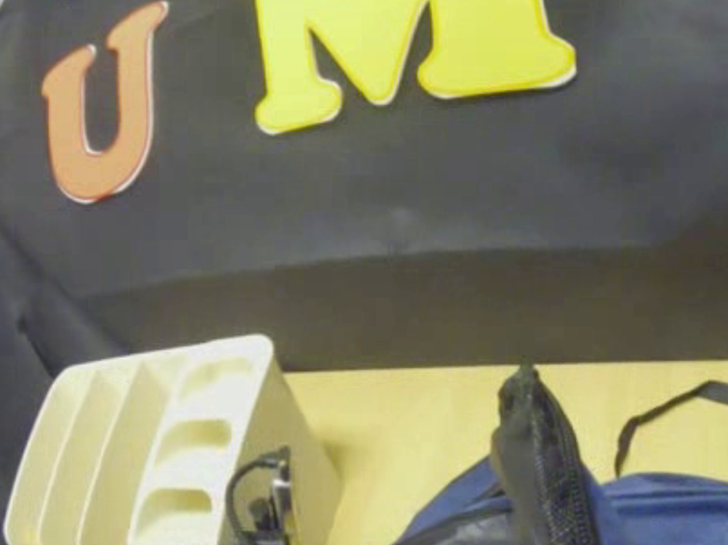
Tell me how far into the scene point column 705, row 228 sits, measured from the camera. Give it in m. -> 0.518 m
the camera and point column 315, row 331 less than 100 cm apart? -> Yes
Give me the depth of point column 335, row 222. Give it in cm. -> 70.6 cm
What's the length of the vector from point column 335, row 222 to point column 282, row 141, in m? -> 0.133 m
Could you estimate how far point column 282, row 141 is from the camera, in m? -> 0.698 m
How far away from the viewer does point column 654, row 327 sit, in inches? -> 23.5 in
